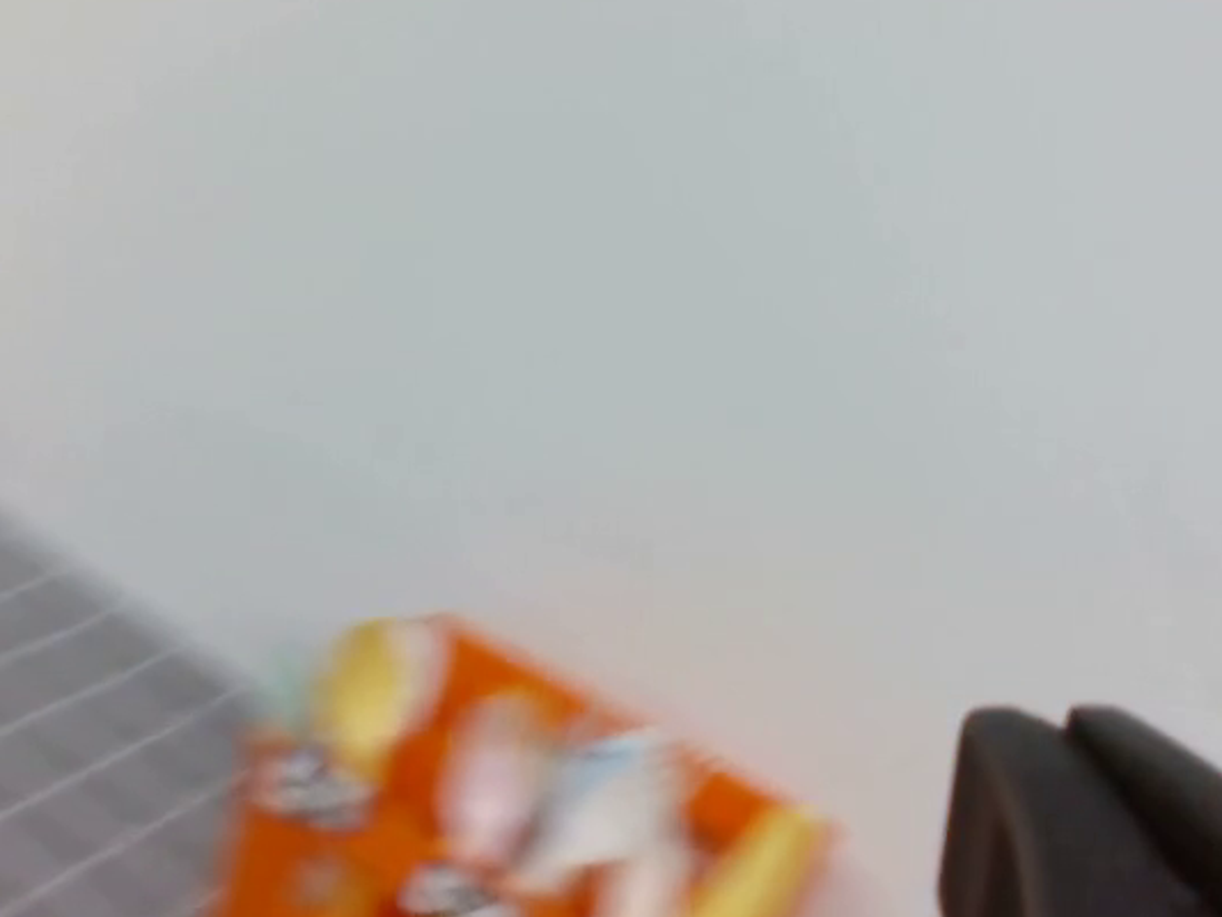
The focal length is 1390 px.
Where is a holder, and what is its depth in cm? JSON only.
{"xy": [303, 890], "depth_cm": 54.6}
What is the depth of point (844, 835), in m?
0.626
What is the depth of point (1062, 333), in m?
0.543
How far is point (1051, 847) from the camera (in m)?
0.091
